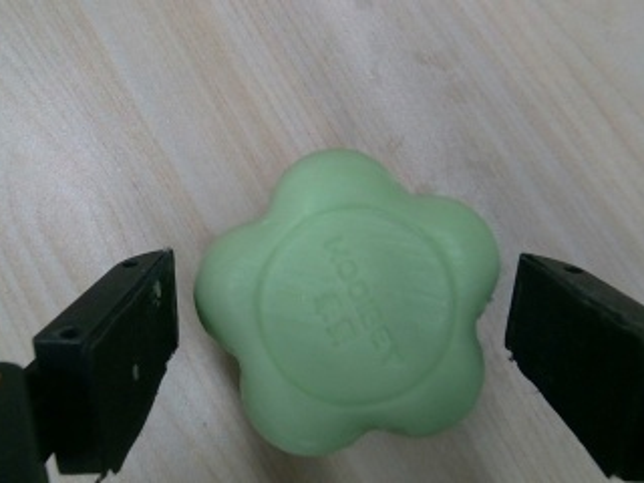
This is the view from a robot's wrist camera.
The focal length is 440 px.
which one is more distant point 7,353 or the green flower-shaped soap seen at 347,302 Point 7,353.
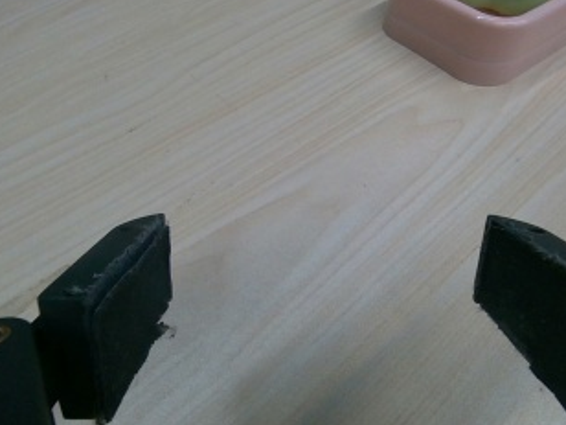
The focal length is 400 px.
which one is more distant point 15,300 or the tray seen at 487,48 The tray seen at 487,48.
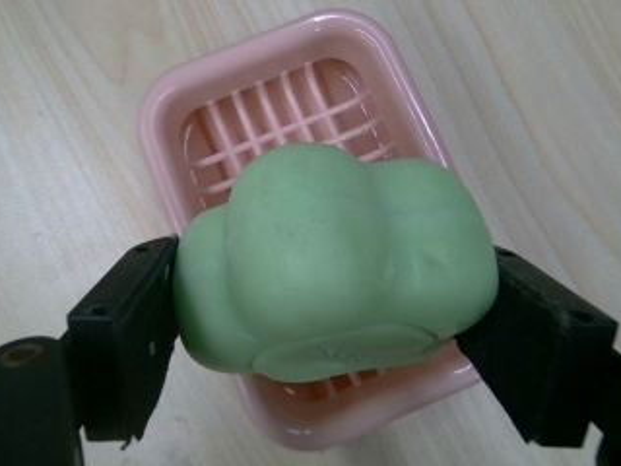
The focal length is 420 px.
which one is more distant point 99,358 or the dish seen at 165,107 The dish seen at 165,107.
